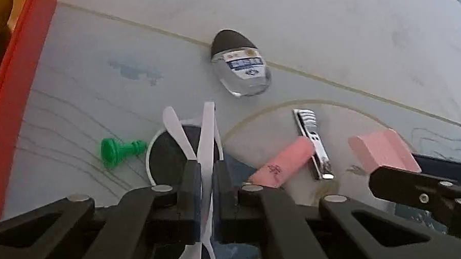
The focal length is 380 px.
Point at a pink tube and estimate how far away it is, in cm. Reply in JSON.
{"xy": [283, 161], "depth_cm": 23.1}
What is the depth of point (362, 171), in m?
0.263
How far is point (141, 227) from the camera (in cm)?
8.0
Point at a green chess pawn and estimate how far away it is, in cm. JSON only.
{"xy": [116, 149], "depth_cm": 20.7}
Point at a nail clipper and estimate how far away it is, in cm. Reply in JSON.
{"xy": [319, 156], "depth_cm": 25.2}
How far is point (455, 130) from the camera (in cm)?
33.5
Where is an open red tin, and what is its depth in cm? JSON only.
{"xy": [24, 24], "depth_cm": 16.8}
